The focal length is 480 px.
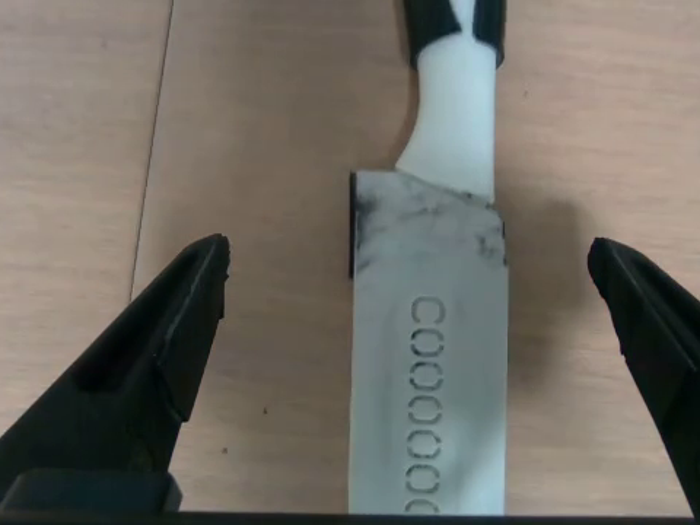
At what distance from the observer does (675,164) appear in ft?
0.535

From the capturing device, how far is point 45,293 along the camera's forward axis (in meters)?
0.157

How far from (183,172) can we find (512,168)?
0.373ft

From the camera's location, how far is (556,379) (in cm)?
15.2

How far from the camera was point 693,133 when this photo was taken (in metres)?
0.163

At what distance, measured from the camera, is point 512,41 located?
0.171 metres

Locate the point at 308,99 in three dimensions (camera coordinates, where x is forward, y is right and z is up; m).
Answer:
(0.170, -0.015, 0.058)

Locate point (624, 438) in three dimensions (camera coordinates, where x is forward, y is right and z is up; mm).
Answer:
(149, 89, -57)

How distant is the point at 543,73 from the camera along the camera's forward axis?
0.555 ft

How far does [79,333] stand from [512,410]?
0.140m

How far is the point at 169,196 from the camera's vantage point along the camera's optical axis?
16.3cm

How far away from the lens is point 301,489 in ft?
0.482

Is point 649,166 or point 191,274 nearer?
point 191,274

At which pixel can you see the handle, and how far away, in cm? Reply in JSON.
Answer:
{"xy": [455, 102], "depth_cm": 15.0}

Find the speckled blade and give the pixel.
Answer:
[430, 379]

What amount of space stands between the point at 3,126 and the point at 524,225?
0.180 metres

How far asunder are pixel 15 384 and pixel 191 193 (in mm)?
80

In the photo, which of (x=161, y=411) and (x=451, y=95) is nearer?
(x=161, y=411)
